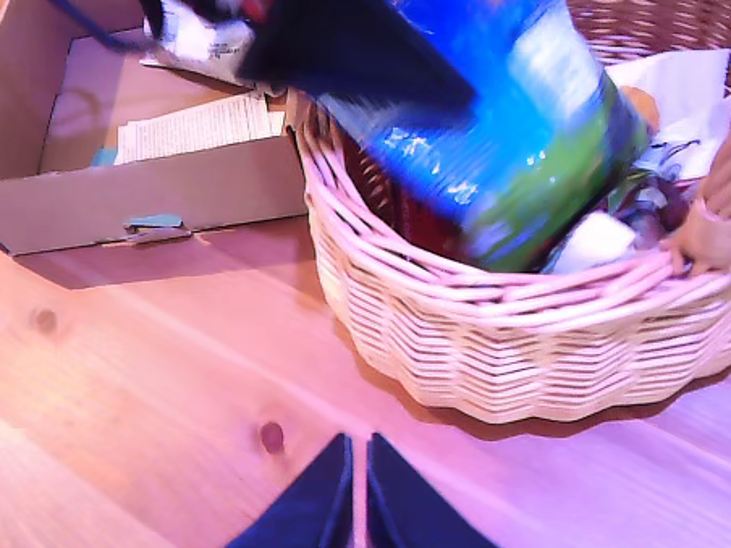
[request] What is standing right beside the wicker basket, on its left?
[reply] An open cardboard box
[request] Which is farther away in this picture, pixel (257, 416) or the blue bag seen at (482, 73)?
[reply] pixel (257, 416)
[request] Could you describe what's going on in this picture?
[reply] A woven wicker basket filled with assorted items sits on a wooden surface, with a shiny blue and green package blurred at its top. To its left is an open cardboard box with printed paper and a pale package inside. Dark gripper tips show at the bottom edge, and another dark, blurry object reaches in from the top.
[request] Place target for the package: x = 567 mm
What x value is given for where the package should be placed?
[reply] The package should be placed at x = 567 mm.
[request] Give me the depth of pixel (505, 185). (Unit: mm) Digits only.
[reply] 258
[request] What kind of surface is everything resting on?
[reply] A light wooden surface with knots
